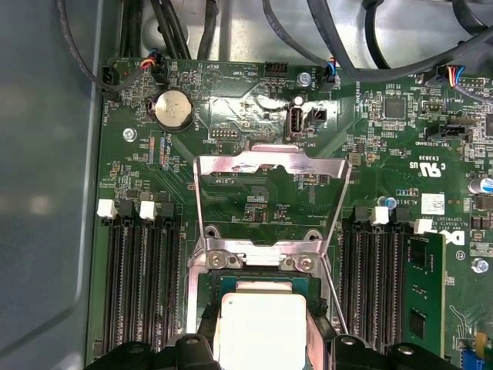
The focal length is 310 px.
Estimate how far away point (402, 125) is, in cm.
17.0
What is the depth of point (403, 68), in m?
0.16
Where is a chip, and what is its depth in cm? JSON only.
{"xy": [394, 104], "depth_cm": 17.0}
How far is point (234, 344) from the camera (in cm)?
14.0
